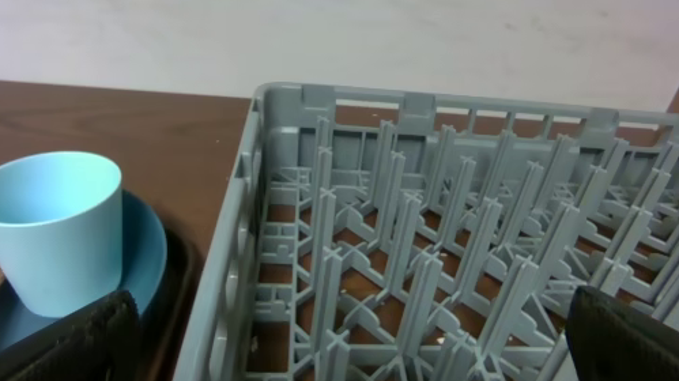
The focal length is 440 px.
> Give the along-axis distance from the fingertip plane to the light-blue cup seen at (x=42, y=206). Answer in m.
0.169m
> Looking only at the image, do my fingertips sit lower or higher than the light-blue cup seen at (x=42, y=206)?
lower
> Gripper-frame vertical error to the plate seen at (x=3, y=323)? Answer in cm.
12.5cm down
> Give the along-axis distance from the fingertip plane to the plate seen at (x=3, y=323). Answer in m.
0.127m
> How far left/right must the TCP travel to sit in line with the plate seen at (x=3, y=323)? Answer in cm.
20.6cm left
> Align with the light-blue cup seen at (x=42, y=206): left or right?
left
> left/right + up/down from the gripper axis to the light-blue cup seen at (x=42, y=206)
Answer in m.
0.192m left; 0.068m down
